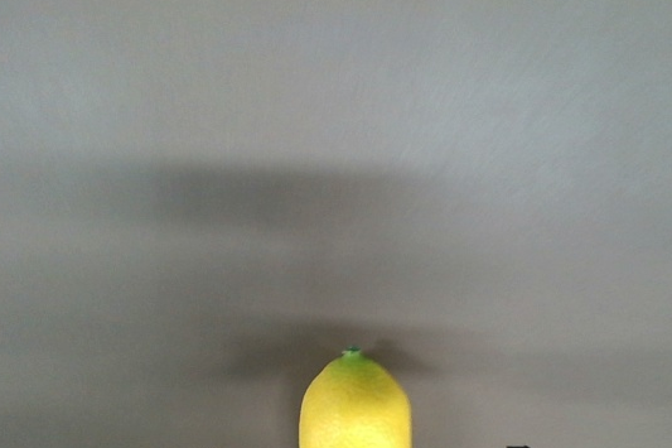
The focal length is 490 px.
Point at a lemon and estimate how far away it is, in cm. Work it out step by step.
Position in the image: (357, 436)
Endpoints: (298, 434), (411, 434)
Apparent size = 411 - 298 = 113 px
Real size ≈ 5.4 cm
Depth = focal length × real size / apparent size = 490 × 5.4 / 113 = 23.4 cm
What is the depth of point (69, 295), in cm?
26.9
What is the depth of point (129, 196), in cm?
25.6
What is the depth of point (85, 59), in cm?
24.0
